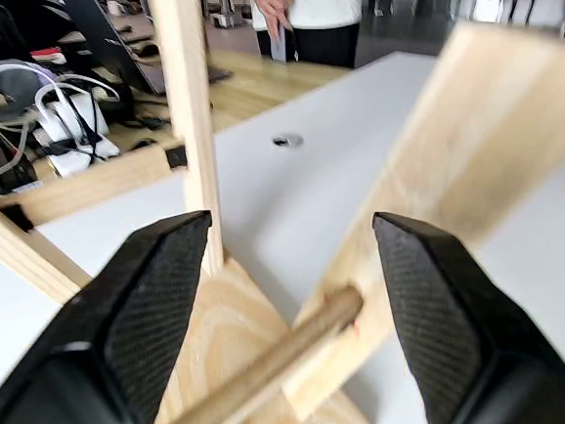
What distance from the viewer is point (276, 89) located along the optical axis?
2.673ft

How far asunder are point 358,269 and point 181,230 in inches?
3.63

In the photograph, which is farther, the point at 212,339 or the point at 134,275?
the point at 212,339

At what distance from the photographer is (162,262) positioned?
6.9 centimetres

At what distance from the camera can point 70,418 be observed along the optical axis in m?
0.05

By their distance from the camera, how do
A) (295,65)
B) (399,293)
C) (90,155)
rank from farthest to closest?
(295,65) → (90,155) → (399,293)

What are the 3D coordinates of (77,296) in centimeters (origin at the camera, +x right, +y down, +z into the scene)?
(-3.9, 1.6, 5.8)

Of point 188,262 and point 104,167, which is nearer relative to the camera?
point 188,262

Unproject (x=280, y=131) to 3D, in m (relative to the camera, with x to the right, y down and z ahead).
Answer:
(-0.004, -0.157, 0.573)

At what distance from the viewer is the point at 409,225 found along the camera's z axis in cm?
8.0

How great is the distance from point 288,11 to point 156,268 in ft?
3.43

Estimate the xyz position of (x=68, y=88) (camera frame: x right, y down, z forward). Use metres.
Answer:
(-0.369, -0.214, 0.525)

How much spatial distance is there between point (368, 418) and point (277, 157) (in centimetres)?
38.1

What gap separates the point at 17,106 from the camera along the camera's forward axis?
1.738 ft

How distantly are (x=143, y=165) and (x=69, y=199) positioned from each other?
0.04 m

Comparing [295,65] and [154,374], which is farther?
[295,65]

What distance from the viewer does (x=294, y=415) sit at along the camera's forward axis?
19.9 centimetres

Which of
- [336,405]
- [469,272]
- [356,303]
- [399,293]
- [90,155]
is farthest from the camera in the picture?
[90,155]

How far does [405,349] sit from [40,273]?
0.19 m

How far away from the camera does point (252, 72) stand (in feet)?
3.14

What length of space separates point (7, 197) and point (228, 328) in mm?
169

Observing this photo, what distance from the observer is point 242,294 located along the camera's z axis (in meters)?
0.28

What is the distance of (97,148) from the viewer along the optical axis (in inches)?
20.57
